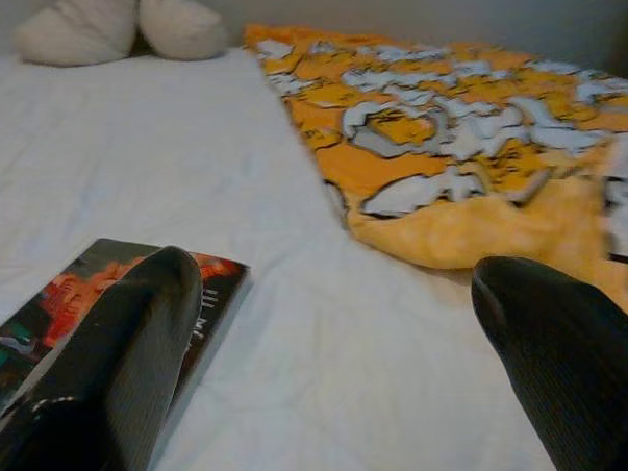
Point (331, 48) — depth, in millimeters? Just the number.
1054

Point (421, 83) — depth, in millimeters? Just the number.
826

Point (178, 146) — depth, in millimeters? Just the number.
566

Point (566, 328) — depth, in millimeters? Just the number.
70

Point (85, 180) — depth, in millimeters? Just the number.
476

